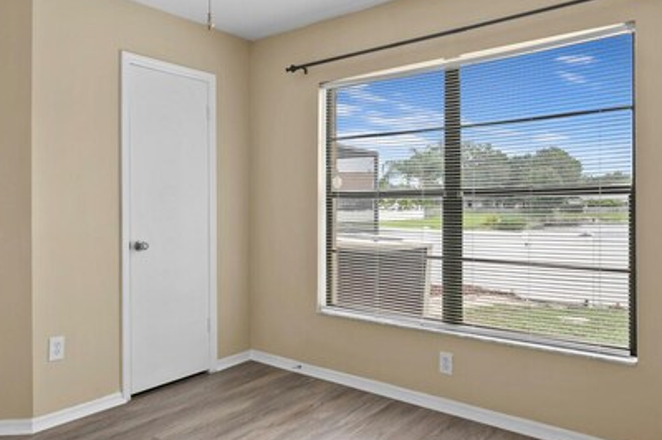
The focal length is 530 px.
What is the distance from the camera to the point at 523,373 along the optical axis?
9.63 feet

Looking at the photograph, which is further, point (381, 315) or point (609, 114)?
point (381, 315)

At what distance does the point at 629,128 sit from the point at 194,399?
9.67ft

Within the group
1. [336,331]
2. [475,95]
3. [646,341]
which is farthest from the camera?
[336,331]

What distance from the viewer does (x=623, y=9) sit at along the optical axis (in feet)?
8.47

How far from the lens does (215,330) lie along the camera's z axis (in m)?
4.00

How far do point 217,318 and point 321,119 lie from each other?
1.68m

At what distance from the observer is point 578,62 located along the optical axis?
9.08ft

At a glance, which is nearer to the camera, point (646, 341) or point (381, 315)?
point (646, 341)

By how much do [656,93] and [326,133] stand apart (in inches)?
81.1

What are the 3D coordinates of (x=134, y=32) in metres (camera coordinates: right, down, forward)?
(-1.27, -1.22, 3.40)

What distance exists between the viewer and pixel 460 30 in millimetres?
3069

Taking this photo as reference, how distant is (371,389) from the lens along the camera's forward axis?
11.7 feet

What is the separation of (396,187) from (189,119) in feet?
5.05

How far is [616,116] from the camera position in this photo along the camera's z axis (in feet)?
8.75

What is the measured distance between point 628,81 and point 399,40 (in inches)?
53.2

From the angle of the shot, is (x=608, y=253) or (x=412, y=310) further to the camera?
(x=412, y=310)

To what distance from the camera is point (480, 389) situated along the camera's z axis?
10.2 feet

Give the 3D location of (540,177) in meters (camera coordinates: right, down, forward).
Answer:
(1.13, -0.23, 2.89)

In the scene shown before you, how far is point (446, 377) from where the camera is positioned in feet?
10.6

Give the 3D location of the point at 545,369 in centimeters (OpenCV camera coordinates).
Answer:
(113, 79, 286)

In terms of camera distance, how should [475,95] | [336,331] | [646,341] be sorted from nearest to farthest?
[646,341] < [475,95] < [336,331]

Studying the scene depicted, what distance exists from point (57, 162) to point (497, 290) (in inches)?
103
